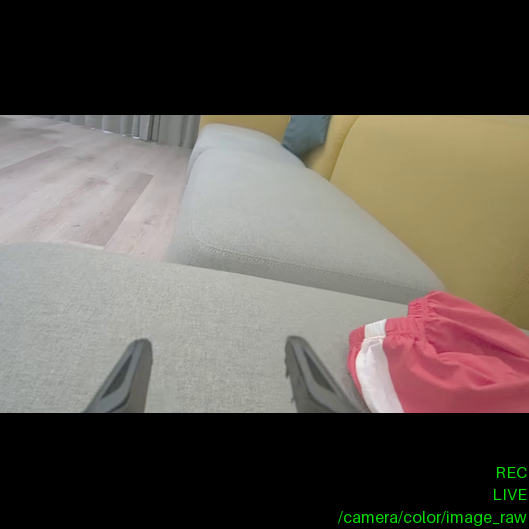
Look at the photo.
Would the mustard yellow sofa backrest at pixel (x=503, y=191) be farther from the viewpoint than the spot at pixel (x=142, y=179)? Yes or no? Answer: no
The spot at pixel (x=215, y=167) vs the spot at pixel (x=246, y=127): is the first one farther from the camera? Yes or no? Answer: no
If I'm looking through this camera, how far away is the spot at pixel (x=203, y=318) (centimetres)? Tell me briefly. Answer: Approximately 31.8 centimetres.
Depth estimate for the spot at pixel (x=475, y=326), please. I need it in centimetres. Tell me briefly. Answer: It's roughly 35.8 centimetres from the lens.
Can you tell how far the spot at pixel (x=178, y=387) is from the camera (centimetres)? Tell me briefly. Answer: I'd say 23.1 centimetres.
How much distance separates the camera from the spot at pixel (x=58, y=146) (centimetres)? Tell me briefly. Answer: Around 238.4 centimetres.
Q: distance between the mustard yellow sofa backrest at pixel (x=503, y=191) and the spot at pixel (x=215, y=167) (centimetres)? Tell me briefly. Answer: 74.2 centimetres or so.
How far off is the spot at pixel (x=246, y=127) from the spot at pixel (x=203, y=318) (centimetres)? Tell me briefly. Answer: It comes to 264.6 centimetres.
